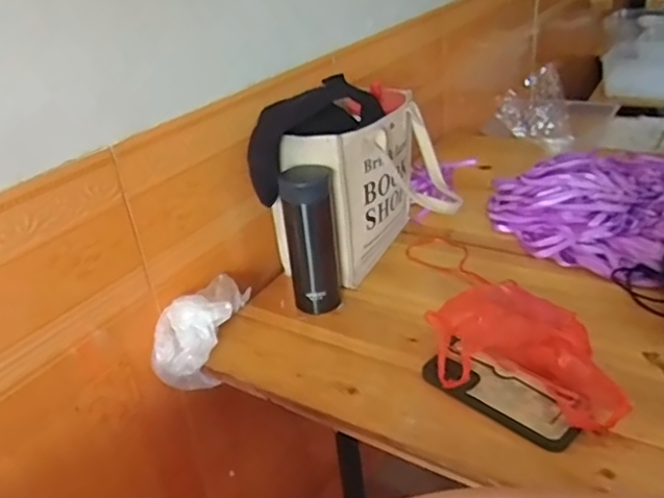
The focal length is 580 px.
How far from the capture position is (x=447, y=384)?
24.50 inches

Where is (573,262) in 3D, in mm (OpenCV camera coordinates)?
(340, 18, 835)

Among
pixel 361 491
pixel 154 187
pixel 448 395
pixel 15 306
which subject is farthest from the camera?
pixel 361 491

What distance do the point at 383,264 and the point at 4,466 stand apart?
54.7 cm

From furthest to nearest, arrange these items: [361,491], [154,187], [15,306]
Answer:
1. [361,491]
2. [154,187]
3. [15,306]

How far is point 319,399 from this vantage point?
64.4 centimetres

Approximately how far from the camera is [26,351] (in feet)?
1.899

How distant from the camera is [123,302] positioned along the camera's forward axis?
685mm

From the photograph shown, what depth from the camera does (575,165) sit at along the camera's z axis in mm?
936

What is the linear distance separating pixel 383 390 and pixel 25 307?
0.383 meters

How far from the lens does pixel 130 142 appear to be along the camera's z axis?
64.2 cm

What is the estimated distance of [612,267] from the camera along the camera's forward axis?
0.811 m

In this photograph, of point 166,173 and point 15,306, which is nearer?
point 15,306

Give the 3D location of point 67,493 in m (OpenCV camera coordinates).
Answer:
(-0.309, 0.284, 0.677)

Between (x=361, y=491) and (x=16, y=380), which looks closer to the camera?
(x=16, y=380)

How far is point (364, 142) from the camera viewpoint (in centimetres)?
74.5

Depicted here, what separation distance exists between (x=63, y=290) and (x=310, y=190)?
30.1 centimetres

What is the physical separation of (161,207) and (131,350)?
180 millimetres

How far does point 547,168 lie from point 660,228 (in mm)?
214

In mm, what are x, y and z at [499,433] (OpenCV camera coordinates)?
(163, 180, 580)

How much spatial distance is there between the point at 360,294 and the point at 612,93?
2249 millimetres

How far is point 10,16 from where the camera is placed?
53.9cm

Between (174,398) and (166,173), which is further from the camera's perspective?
(174,398)
